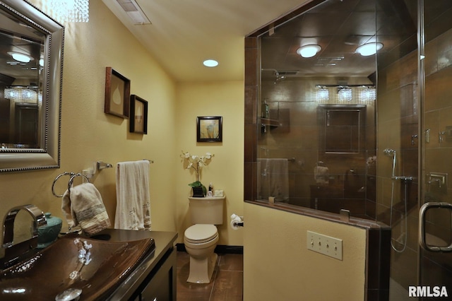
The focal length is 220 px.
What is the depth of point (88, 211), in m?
1.008
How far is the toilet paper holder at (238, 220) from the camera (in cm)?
201.6
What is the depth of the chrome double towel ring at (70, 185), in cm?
106.6
